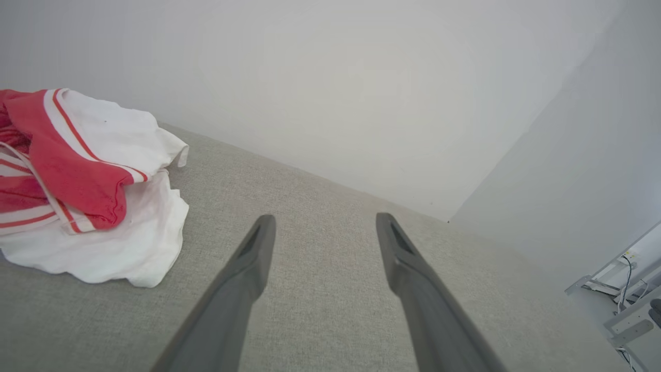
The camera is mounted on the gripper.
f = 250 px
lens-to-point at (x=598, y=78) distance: 59.1 cm
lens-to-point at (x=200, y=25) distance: 46.2 cm
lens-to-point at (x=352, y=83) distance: 55.1 cm
